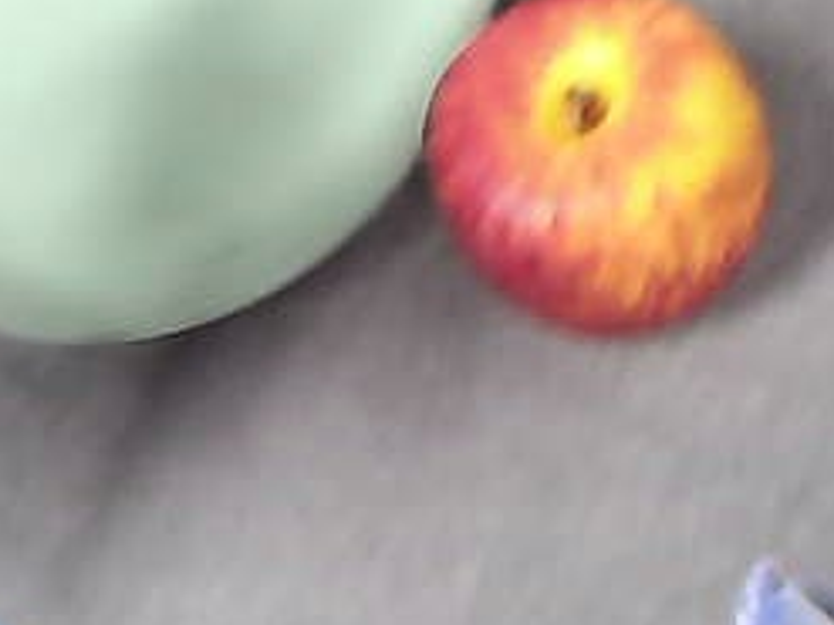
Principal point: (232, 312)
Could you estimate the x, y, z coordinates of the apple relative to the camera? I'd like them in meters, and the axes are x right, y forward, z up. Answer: (0.073, 0.304, 0.030)
